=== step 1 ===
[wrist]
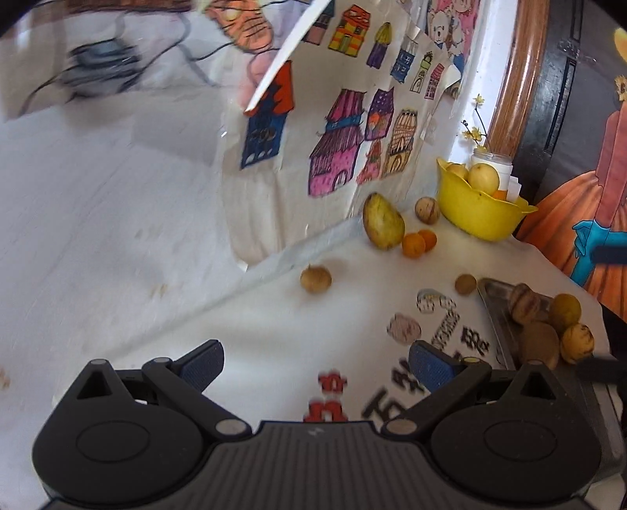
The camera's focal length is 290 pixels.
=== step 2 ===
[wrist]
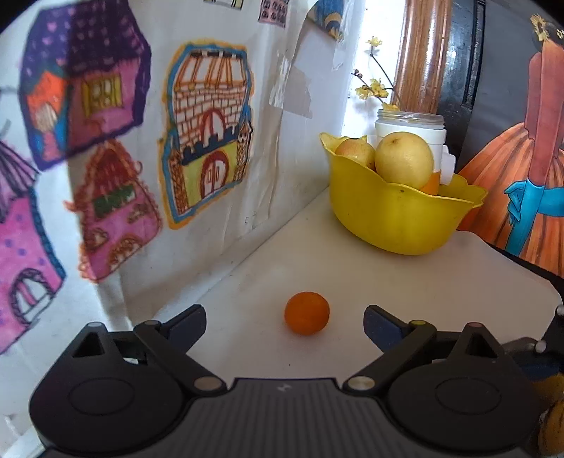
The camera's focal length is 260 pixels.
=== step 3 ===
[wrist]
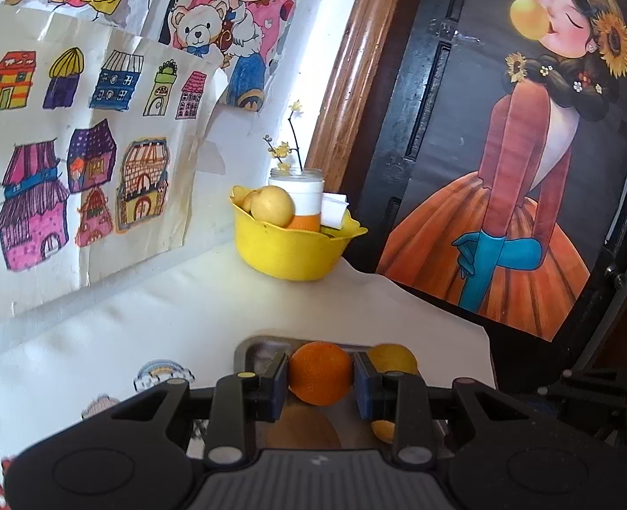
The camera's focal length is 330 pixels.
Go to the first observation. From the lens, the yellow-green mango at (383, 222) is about 13.8 inches away.
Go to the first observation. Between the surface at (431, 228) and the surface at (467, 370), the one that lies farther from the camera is the surface at (431, 228).
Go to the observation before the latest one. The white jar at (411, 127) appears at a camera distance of 8.6 inches.
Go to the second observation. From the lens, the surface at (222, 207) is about 7.1 inches away.
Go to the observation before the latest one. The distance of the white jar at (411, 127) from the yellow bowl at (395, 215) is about 3.6 inches.
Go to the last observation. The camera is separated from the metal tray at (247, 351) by 12.1 inches.
